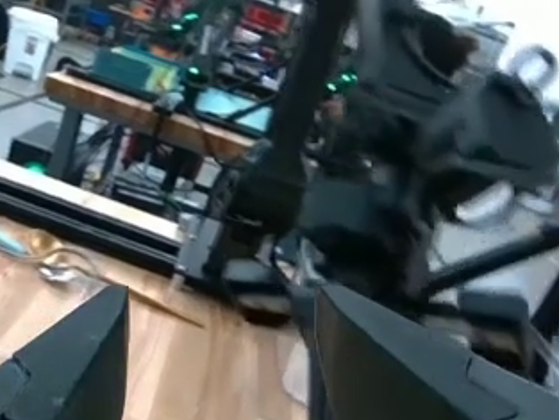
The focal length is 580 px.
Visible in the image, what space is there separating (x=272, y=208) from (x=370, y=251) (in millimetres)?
289

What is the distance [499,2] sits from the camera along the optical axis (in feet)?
16.710

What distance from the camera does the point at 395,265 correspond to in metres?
0.360

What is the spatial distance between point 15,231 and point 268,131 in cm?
30.4

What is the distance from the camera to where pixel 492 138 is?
0.352 m

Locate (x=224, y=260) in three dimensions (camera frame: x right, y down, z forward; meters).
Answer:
(-0.067, 0.058, 0.676)

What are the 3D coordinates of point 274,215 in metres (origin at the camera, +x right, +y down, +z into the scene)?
(-0.009, 0.006, 0.646)

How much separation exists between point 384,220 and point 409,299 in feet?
0.158

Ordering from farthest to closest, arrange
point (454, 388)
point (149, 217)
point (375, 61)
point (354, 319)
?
point (149, 217)
point (375, 61)
point (354, 319)
point (454, 388)

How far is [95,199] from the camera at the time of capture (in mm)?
775

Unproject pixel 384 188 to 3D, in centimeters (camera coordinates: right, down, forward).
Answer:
(6.1, -1.3, 36.8)

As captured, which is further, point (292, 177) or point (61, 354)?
point (292, 177)

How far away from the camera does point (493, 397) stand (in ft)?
0.226

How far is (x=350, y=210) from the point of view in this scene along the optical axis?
355 millimetres

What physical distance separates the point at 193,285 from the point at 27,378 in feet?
1.996

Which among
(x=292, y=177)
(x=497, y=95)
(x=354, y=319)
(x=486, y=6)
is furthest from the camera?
(x=486, y=6)

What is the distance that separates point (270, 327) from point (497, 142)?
368 millimetres

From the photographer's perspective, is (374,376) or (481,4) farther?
(481,4)

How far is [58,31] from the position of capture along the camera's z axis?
4889mm

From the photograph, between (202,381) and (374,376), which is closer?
(374,376)

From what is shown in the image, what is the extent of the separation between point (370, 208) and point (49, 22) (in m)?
5.149

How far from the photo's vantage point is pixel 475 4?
5.127 m

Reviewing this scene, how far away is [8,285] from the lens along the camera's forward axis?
51.3 cm
